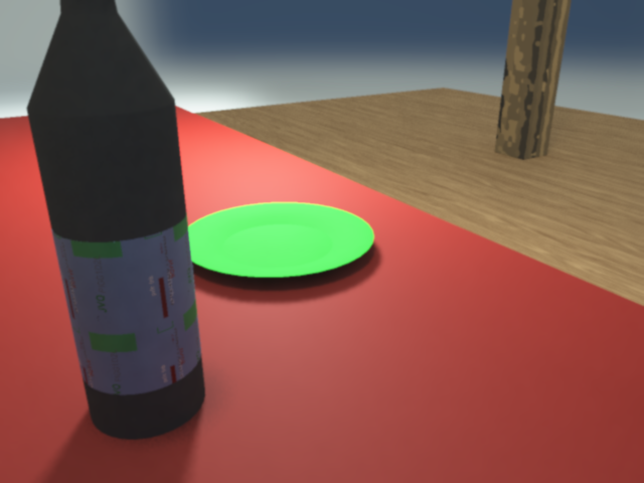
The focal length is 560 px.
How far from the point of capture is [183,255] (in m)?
0.38

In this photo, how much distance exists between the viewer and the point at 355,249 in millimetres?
680

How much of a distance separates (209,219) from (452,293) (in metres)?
0.35

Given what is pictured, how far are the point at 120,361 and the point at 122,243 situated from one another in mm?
87

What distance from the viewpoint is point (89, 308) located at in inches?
14.29

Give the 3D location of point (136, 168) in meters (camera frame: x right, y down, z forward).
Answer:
(-0.111, -0.044, 0.334)

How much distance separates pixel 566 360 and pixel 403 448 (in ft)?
0.62

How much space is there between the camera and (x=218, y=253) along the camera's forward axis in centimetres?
69.1

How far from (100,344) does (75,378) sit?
4.80 inches

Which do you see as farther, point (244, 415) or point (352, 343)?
point (352, 343)

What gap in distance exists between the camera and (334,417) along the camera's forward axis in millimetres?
424

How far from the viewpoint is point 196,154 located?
1.18m

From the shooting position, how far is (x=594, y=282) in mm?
1978

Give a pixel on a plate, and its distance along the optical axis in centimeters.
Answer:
[278,239], 73.5 centimeters

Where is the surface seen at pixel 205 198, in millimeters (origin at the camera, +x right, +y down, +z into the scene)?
(-189, -70, 906)

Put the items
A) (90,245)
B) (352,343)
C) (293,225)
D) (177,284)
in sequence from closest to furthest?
1. (90,245)
2. (177,284)
3. (352,343)
4. (293,225)

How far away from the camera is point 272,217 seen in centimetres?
79.8
